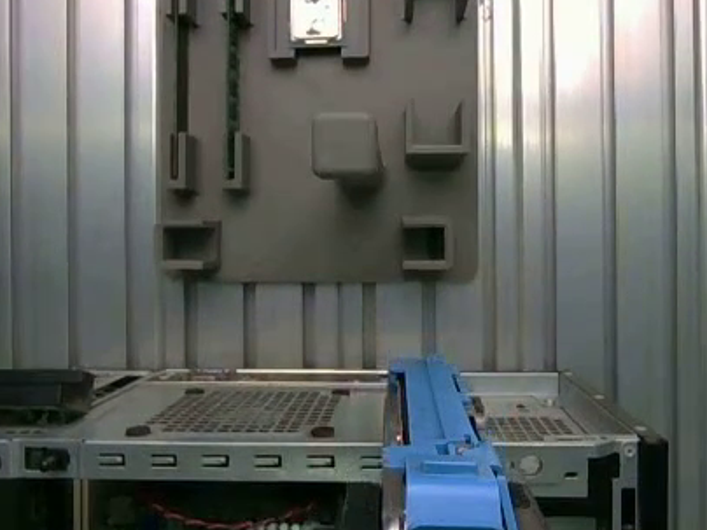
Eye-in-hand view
[INFO] pixel <450, 123> camera distance: 44.6 cm.
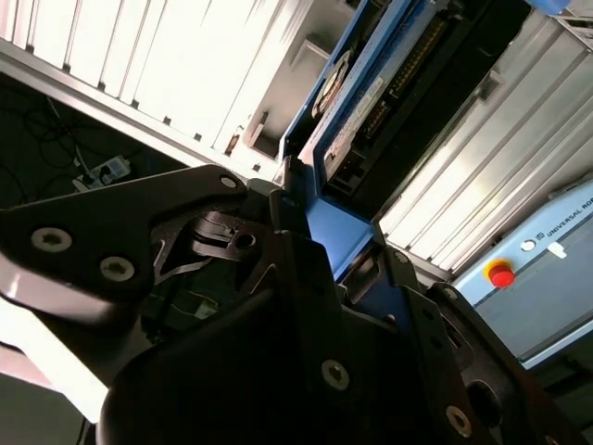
[INFO] pixel <45, 257> camera distance: 6.4 cm.
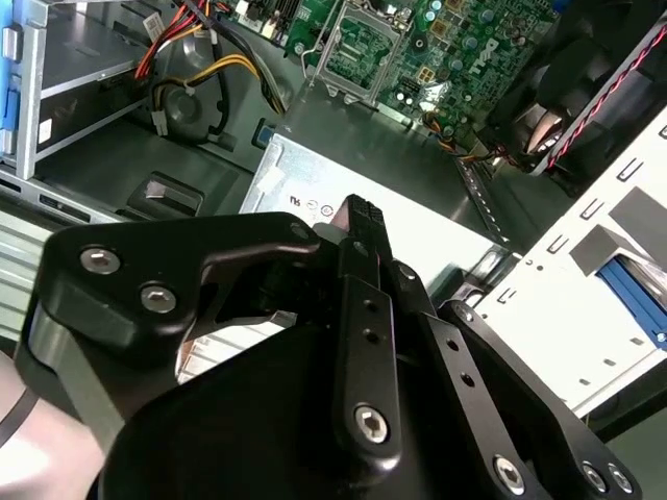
[INFO] pixel <35, 29> camera distance: 17.1 cm.
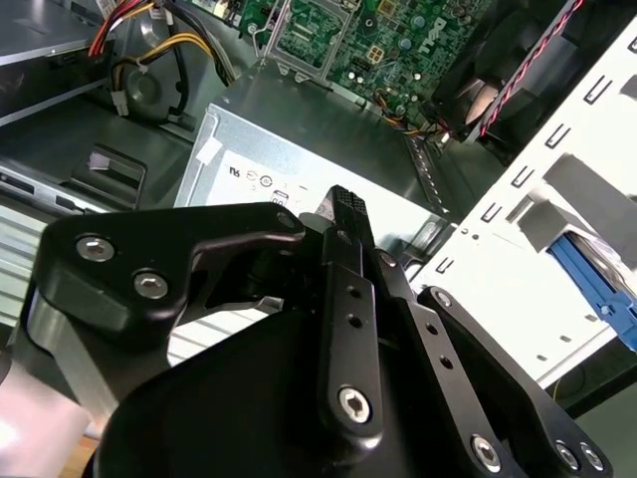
[INFO] pixel <339, 364> camera distance: 7.0 cm.
